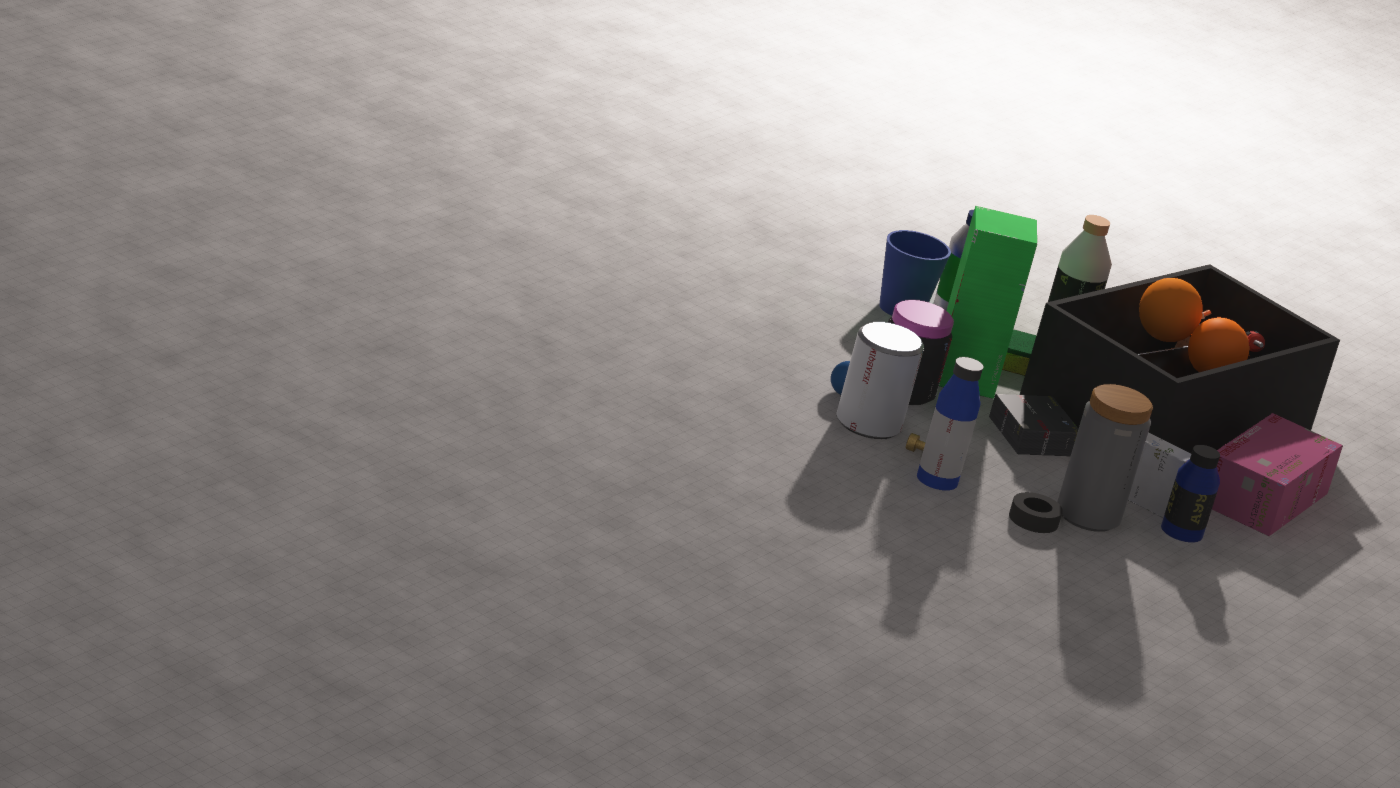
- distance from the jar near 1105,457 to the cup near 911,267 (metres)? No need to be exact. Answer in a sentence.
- I get 0.5 m.
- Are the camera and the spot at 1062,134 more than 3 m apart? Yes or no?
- Yes.
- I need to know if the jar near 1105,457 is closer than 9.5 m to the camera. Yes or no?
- Yes.
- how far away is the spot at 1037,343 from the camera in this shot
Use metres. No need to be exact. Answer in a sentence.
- The camera is 4.6 m from the spot at 1037,343.
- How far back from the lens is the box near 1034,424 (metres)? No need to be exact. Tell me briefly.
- 4.5 m, roughly.
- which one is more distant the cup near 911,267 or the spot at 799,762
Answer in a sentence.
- The cup near 911,267 is farther.
